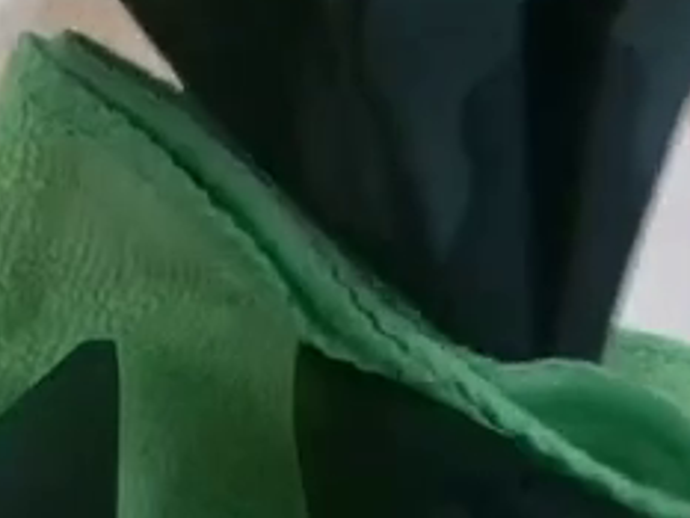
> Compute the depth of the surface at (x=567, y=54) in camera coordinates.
Depth: 0.10 metres.
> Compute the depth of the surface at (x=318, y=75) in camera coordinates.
Depth: 0.09 metres.
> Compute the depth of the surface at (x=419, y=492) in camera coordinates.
Depth: 0.08 metres.
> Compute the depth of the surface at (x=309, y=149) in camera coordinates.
Depth: 0.09 metres.
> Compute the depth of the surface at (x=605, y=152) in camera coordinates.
Depth: 0.10 metres.
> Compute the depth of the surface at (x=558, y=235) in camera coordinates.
Depth: 0.10 metres.
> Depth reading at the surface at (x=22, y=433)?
Depth: 0.08 metres.
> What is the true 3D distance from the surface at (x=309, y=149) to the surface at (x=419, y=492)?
My estimate is 0.03 metres.
